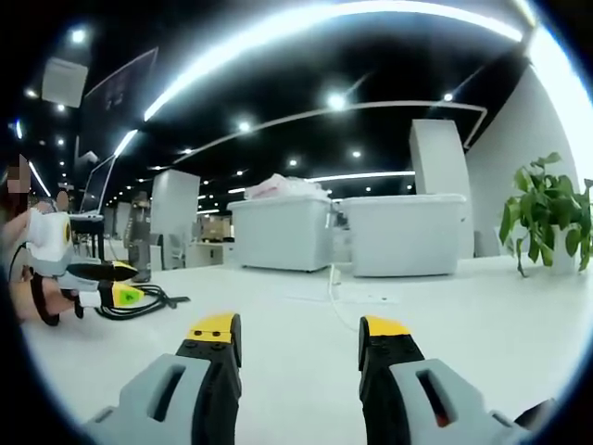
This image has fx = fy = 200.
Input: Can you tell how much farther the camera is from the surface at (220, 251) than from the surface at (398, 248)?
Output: 2.903 metres
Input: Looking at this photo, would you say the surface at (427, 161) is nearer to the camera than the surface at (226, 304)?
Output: no
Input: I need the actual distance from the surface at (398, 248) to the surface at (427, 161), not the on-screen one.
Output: 2.487 metres
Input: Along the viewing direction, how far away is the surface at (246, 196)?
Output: 0.924 metres
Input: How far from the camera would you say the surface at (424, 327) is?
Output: 0.204 metres
